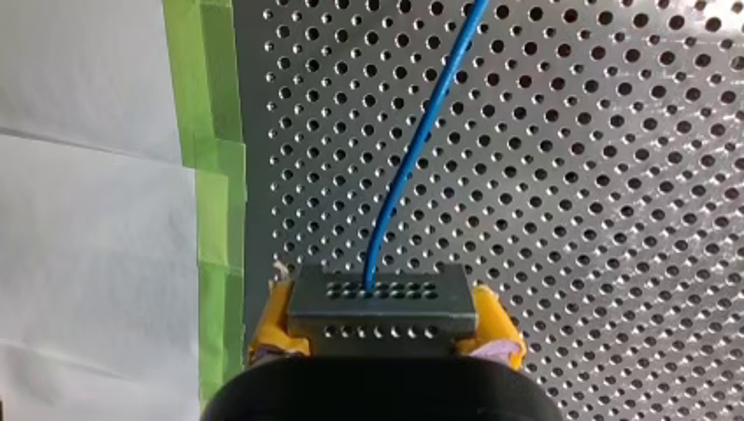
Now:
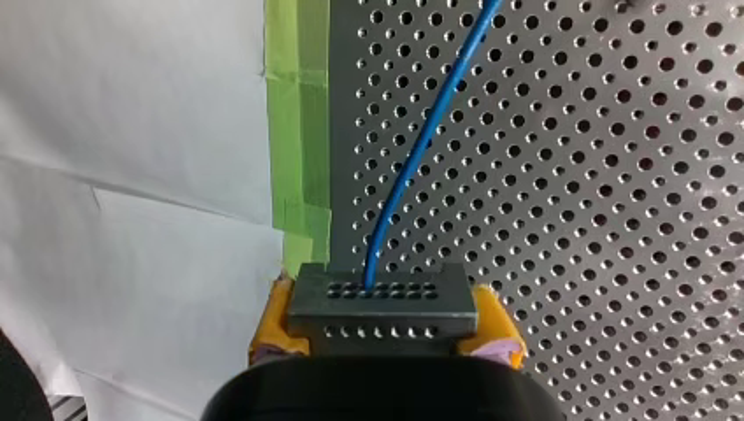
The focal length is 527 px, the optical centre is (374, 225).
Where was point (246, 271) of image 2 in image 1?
[157, 215]
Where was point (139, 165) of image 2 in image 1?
[26, 103]
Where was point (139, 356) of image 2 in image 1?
[48, 315]
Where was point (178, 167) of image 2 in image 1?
[70, 103]
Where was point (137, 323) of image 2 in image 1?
[42, 279]
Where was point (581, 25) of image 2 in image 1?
out of view
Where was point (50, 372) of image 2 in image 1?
out of view
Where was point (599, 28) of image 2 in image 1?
out of view
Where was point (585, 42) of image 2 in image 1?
out of view
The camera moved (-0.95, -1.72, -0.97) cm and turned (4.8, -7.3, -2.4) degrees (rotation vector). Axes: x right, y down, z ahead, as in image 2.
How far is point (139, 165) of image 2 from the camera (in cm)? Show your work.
Match in image 1: (26, 103)
Lens distortion: small
With the camera's turn undone = (26, 103) rotated by (-4.8, 7.3, 2.4) degrees = (124, 144)
Disparity in y = 144 - 165 = -21 px
Pixels from centre = 144 - 225 = -81 px
Depth = (focal length * move down - pixels from centre * move ahead) / disparity = (527 * (-1.72) - (-81) * (-0.97)) / (-21) = (-906.44 - 78.57) / (-21) = -985.01 / (-21) = 46.9 cm
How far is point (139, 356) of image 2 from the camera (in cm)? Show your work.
Match in image 1: (48, 315)
Lens distortion: small
With the camera's turn undone = (48, 315) rotated by (-4.8, 7.3, 2.4) degrees = (126, 342)
Disparity in y = 342 - 356 = -14 px
Pixels from centre = 342 - 225 = 117 px
Depth = (focal length * move down - pixels from centre * move ahead) / disparity = (527 * (-1.72) - 117 * (-0.97)) / (-14) = (-906.44 - (-113.49)) / (-14) = -792.95 / (-14) = 56.6 cm
